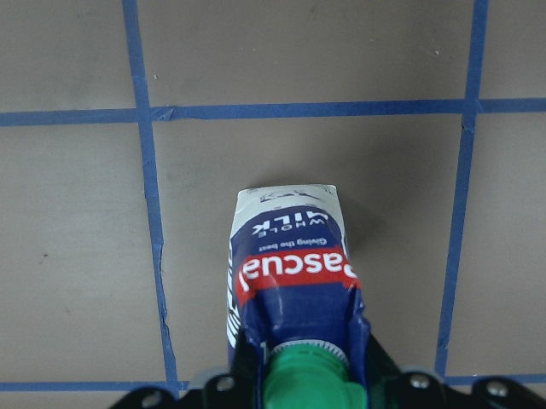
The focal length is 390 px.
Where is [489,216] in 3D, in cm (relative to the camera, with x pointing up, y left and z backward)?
(-1.2, -16.6, -30.9)

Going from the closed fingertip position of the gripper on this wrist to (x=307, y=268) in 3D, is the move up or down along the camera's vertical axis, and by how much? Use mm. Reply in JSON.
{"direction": "up", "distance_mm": 36}

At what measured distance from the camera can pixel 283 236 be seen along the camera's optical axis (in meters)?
0.16

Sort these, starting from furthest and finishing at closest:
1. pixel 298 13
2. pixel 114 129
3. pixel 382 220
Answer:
pixel 382 220, pixel 114 129, pixel 298 13

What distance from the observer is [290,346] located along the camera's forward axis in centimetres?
13.1

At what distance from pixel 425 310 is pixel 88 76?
1.052 feet

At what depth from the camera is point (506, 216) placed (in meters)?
0.31

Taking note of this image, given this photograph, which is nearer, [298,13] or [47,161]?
[298,13]

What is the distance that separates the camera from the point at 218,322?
33.7cm

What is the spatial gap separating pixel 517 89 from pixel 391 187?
0.367 ft

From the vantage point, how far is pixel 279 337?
0.439 ft

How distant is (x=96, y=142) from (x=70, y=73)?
51 mm

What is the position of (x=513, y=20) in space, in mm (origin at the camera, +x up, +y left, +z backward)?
(125, -161, -268)

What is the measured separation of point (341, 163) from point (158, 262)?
0.17 metres

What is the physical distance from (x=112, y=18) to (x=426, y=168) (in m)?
0.25

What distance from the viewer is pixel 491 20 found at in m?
0.27

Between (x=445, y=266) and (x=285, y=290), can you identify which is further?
(x=445, y=266)

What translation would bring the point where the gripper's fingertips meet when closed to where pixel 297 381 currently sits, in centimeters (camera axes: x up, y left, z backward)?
(0.3, 0.5, 3.5)

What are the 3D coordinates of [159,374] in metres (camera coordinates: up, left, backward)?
(-0.155, 0.106, -0.352)

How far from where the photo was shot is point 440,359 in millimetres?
347

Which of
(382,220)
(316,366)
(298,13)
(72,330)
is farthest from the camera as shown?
(72,330)

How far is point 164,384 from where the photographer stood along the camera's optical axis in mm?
355

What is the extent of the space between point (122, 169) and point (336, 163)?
0.530ft

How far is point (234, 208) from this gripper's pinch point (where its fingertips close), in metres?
0.16

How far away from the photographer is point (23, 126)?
28.9 centimetres

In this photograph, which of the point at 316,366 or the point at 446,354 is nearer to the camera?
the point at 316,366

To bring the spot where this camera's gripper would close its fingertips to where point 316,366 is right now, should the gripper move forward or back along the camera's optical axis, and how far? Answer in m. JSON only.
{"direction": "back", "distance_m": 0.034}
